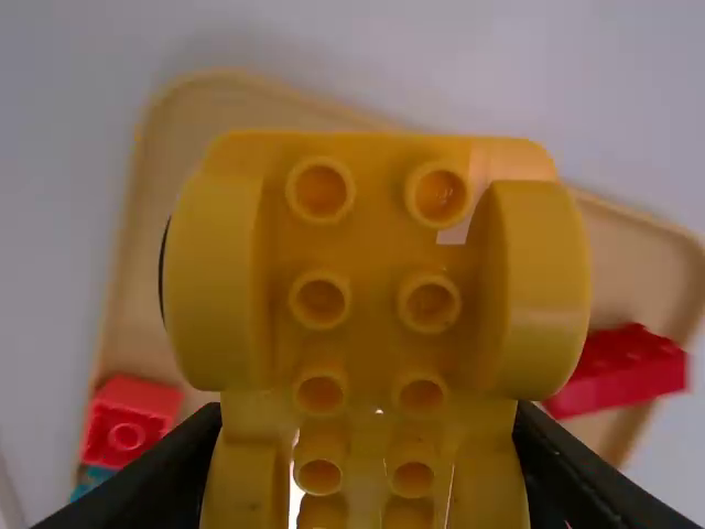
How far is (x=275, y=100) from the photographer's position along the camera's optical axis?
172mm

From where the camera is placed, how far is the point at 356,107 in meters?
0.18

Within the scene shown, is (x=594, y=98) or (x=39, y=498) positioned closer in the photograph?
(x=594, y=98)

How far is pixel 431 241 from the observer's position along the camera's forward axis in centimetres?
6.3

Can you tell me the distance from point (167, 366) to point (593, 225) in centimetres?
20.8

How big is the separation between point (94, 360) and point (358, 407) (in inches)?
6.99

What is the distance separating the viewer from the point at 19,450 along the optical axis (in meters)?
0.21

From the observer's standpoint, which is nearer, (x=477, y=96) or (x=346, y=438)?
(x=346, y=438)

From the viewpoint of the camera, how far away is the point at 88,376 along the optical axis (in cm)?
19.9

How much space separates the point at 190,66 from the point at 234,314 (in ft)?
0.48

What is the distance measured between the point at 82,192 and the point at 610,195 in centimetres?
23.1

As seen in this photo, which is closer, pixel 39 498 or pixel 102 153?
pixel 102 153

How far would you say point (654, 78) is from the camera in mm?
184

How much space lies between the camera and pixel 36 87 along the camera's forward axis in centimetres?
16.5

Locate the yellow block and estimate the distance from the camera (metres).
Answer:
[379,258], 0.064 metres

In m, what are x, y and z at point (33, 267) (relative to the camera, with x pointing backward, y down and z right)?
(-0.183, -0.001, -0.141)

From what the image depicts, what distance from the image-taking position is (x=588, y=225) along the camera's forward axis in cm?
19.8

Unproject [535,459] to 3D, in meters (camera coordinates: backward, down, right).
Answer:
(-0.072, 0.032, 0.029)
